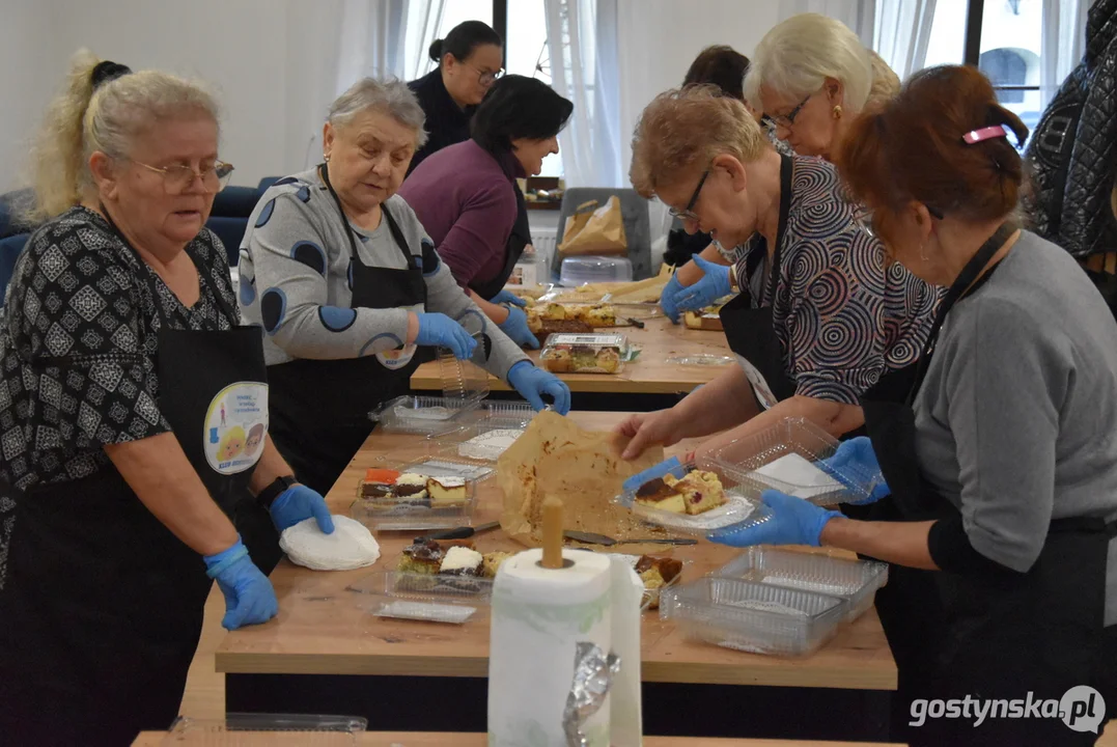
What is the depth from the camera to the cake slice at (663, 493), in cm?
207.2
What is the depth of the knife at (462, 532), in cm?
207.6
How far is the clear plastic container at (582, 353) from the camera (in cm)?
358.2
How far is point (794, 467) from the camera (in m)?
2.164
